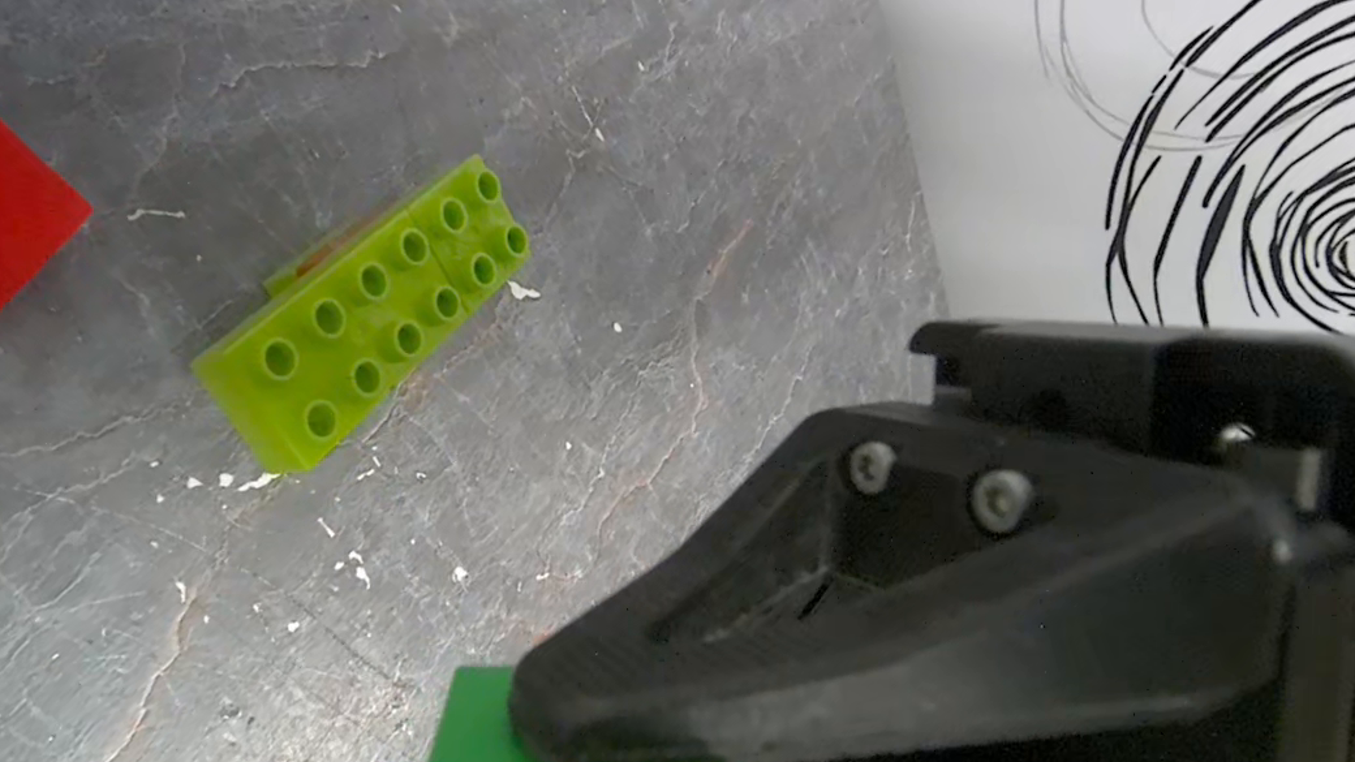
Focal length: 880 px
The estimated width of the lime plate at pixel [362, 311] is 4 centimetres.
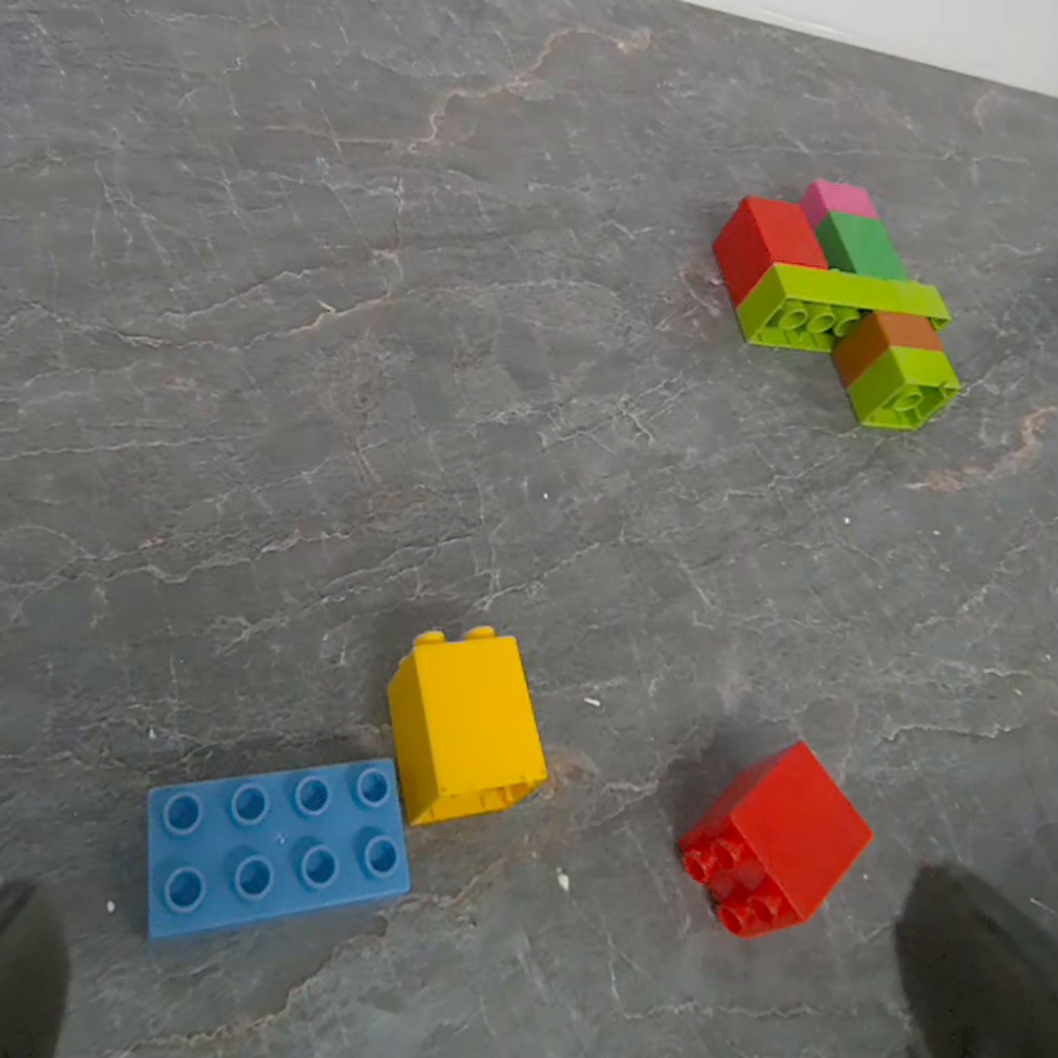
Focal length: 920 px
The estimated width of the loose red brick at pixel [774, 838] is 5 centimetres.
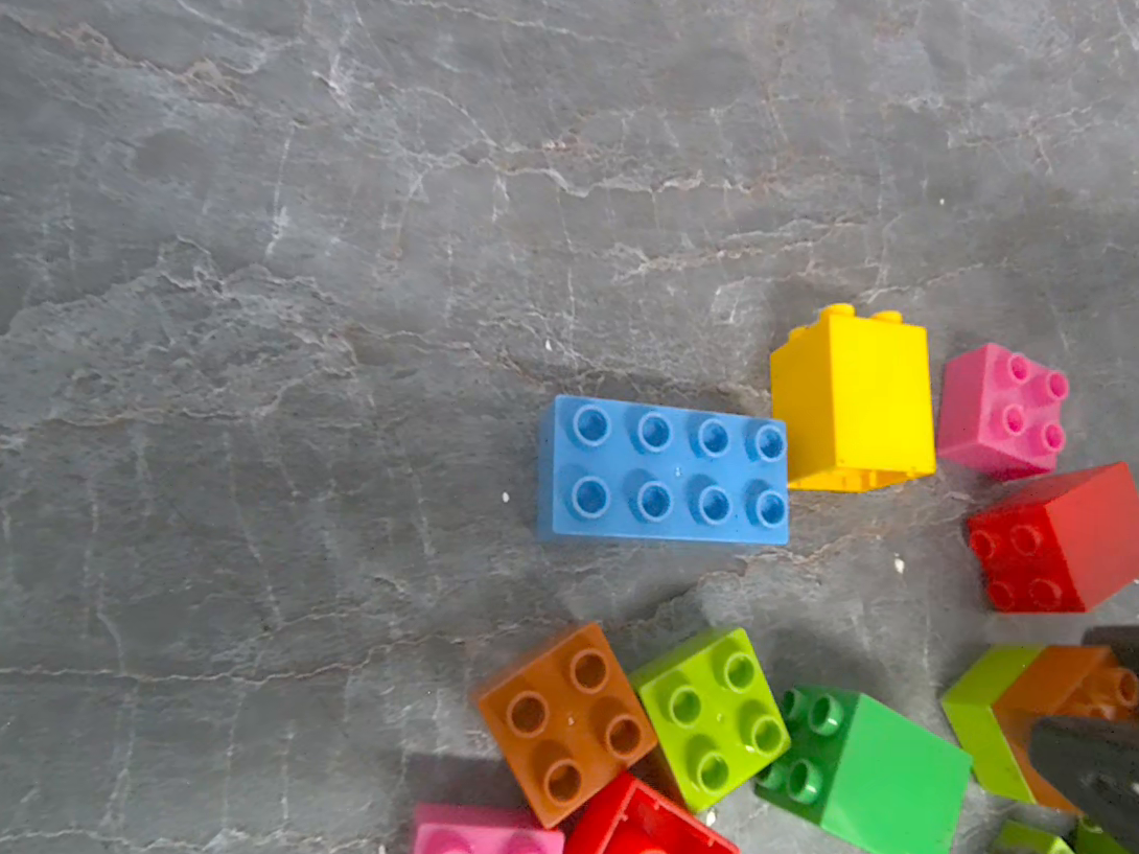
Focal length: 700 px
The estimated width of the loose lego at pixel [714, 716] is 3 centimetres.
